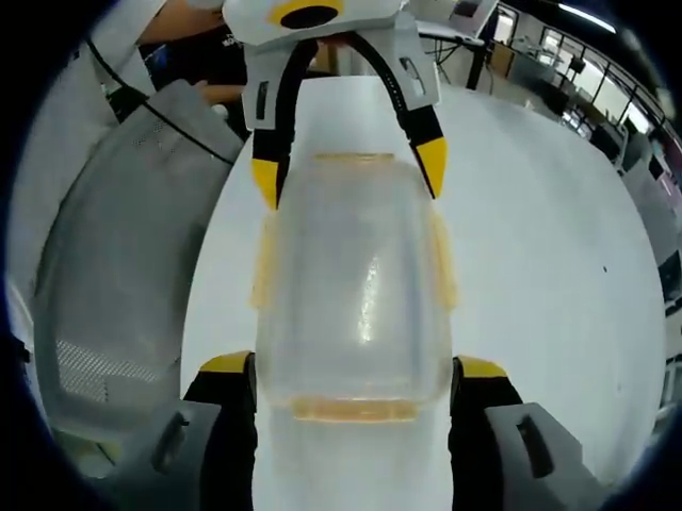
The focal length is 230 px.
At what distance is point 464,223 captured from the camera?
0.730ft

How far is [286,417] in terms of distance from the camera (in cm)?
15.1

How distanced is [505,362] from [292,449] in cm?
20.8

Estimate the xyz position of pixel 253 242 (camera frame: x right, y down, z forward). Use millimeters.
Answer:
(-103, -18, 224)

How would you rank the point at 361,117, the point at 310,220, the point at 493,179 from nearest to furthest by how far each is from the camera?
the point at 310,220 < the point at 493,179 < the point at 361,117

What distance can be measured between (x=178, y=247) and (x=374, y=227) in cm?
24.7

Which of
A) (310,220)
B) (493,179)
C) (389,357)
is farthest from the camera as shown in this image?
(493,179)

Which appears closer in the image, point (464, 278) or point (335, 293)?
point (335, 293)

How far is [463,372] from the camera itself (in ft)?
0.269

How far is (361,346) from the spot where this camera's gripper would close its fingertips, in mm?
9

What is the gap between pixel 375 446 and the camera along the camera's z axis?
13.8 centimetres

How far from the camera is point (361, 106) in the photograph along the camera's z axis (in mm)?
332

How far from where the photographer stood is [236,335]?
183mm

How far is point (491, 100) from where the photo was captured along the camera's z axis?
1.255 feet

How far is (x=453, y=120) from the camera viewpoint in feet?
1.033

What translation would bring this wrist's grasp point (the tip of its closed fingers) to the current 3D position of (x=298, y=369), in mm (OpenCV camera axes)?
(-44, 16, 2)

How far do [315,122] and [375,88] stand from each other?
0.183 m

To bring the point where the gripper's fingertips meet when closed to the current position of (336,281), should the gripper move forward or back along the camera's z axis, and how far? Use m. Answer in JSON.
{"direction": "forward", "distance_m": 0.031}

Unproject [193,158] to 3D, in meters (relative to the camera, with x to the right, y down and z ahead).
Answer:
(-0.213, -0.138, 0.230)

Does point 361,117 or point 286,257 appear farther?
point 361,117

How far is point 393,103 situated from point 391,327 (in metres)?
0.142

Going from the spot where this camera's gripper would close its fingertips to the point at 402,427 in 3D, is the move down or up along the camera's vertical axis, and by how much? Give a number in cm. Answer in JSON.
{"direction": "down", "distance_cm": 8.3}

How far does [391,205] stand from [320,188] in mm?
63

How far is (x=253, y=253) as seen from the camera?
0.218 m

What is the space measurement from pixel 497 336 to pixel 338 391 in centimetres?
15.3

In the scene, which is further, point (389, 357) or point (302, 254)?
point (302, 254)

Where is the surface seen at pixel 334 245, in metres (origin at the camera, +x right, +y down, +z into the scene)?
(-0.012, -0.010, 0.171)
